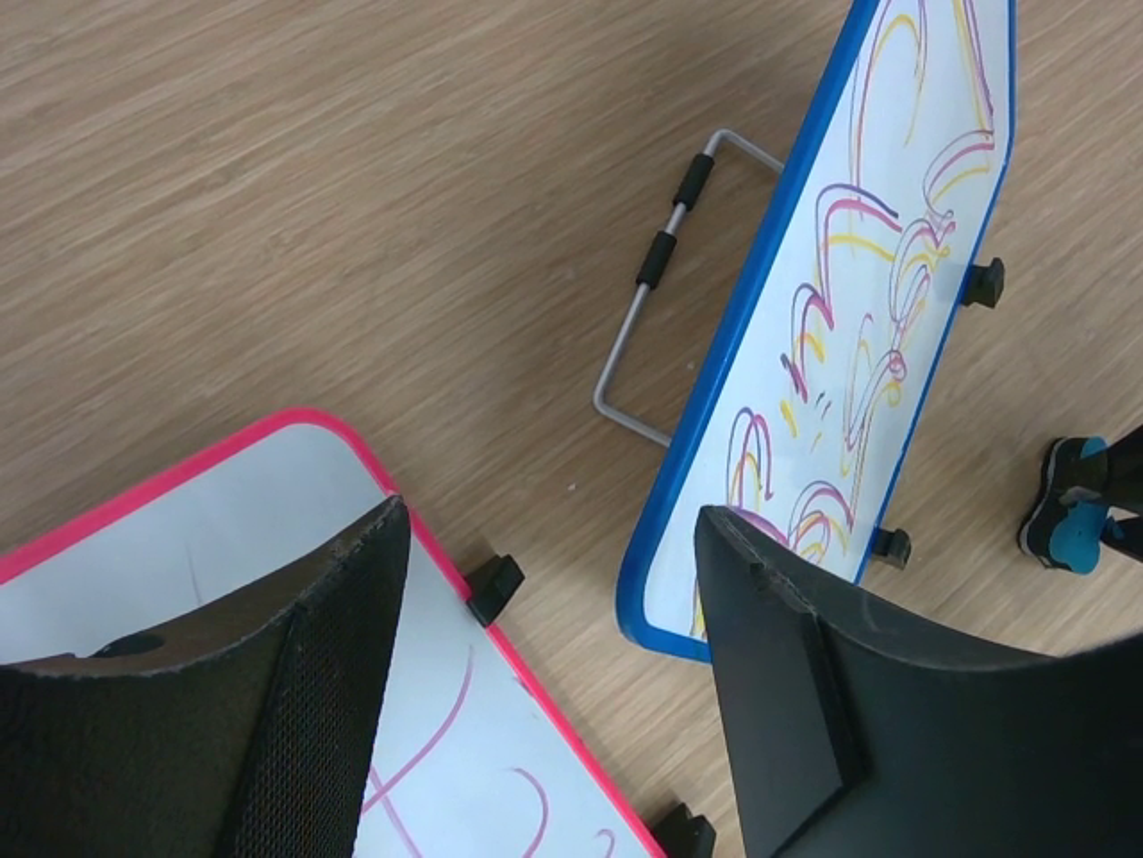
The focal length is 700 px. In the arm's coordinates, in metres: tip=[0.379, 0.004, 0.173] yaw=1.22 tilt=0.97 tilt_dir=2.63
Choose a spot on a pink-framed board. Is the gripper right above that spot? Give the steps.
Pink-framed board: pixel (216, 538)
Going straight down, the gripper lands at: (472, 502)
Offset right in the image ≈ -0.087 m
Offset up in the image ≈ -0.009 m
Image right, in the arm's axes = (cos(yaw), sin(yaw)) = (cos(1.22), sin(1.22)) = (0.344, 0.939)
Image up, in the arm's axes = (-sin(yaw), cos(yaw)) = (-0.939, 0.344)
Move = offset right · image right + offset up · image up = -0.087 · (0.344, 0.939) + (-0.009) · (-0.939, 0.344) = (-0.021, -0.085) m
Goal = tip + move = (0.379, 0.004) + (-0.021, -0.085) = (0.358, -0.081) m
Length of the move = √((-0.021)² + (-0.085)²) = 0.088 m
Lined up (within 0.02 m)? 0.088 ≥ 0.02, so no
